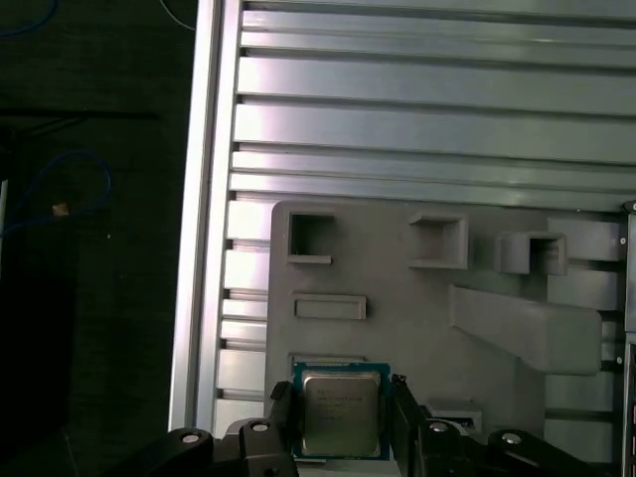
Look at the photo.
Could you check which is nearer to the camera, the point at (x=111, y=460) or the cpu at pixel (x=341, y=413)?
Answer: the cpu at pixel (x=341, y=413)
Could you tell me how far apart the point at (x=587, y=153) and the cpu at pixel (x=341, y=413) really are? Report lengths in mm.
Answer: 302mm
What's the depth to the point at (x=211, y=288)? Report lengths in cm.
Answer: 31.7cm
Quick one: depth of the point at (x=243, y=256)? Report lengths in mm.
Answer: 318mm
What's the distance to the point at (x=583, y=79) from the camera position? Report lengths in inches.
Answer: 12.5in
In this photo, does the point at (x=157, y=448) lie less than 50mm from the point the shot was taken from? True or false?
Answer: false
